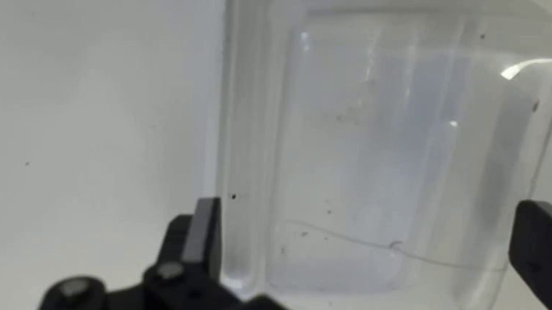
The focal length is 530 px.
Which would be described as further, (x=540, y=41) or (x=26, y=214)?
(x=26, y=214)

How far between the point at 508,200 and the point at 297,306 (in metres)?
0.115

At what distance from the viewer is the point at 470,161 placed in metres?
0.239

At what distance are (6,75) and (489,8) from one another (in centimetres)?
19.9

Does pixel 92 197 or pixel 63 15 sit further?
pixel 92 197

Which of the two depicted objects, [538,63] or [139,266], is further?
[139,266]

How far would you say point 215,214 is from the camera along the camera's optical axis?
0.145 meters

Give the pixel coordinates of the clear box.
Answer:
(373, 134)

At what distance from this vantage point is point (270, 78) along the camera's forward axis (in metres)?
0.223

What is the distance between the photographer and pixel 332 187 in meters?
0.245

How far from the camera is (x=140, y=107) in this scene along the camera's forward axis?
231 millimetres

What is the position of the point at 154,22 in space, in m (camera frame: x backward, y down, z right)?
(-0.214, -0.054, -0.049)

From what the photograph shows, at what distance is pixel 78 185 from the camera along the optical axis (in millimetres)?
249

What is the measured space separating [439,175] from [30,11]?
18.7cm

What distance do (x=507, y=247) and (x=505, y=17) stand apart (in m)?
0.113

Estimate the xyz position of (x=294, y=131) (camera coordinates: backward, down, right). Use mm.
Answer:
(-234, -10, 8)

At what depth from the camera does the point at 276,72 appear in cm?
22.2

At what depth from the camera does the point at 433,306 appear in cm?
27.7
